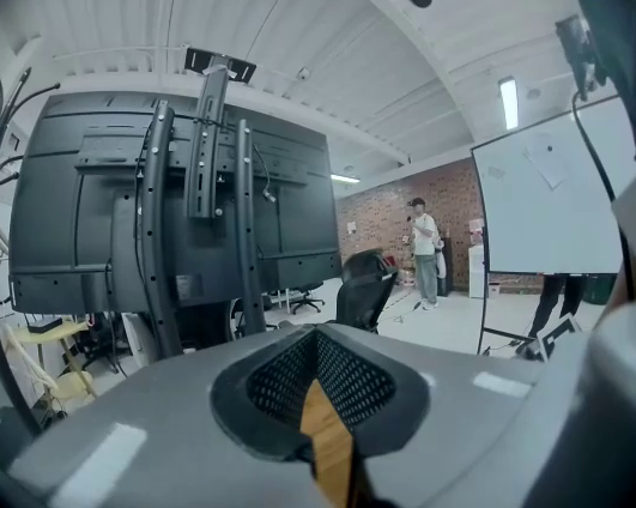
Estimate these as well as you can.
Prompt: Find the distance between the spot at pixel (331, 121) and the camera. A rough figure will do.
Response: 198 cm

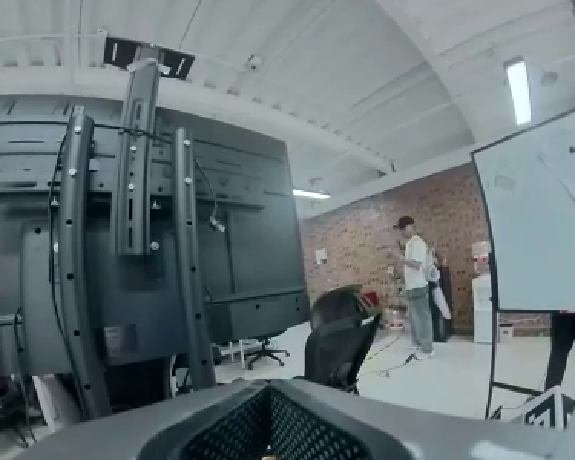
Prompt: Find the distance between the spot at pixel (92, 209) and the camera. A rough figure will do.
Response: 37 cm

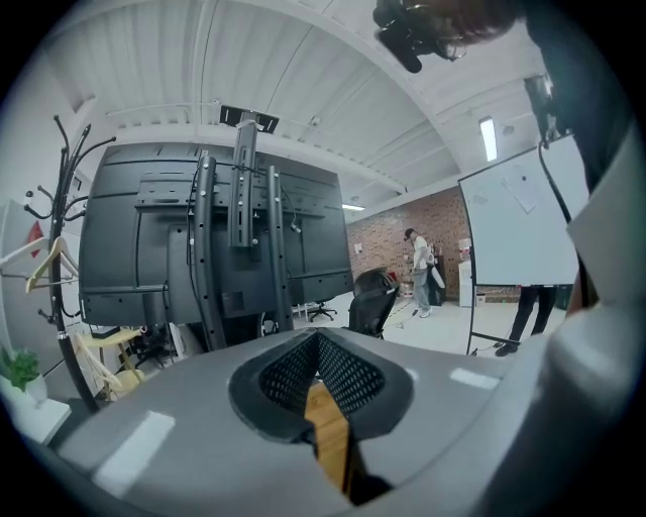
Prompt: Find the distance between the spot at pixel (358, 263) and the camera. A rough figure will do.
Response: 444 cm

